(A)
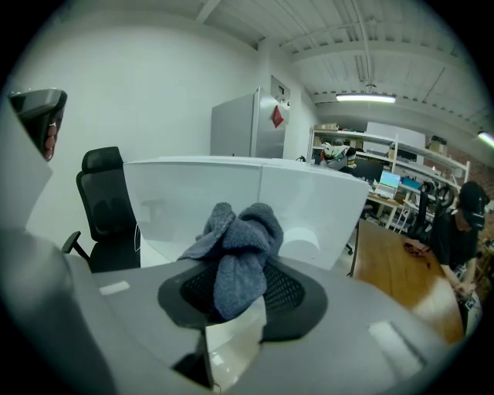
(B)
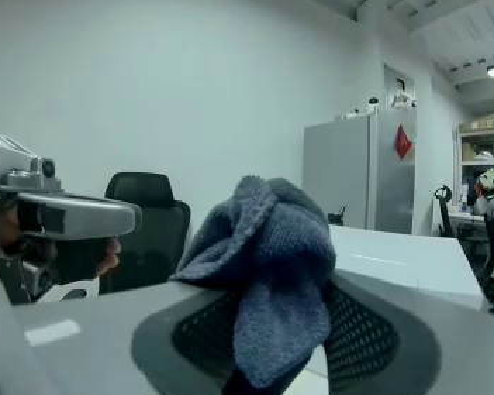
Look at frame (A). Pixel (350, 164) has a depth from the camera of 38.1 inches.
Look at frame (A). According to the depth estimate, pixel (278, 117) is 32.6 inches from the camera.
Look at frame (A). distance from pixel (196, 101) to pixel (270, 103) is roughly 28.7 inches
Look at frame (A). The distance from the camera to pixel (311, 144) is 103.0 inches.
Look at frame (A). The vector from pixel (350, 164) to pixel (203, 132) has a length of 62.5 inches.
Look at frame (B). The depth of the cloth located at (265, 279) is 3.6 inches.
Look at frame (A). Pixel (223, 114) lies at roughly 34.5 inches from the camera.
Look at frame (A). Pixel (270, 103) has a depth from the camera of 29.2 inches.
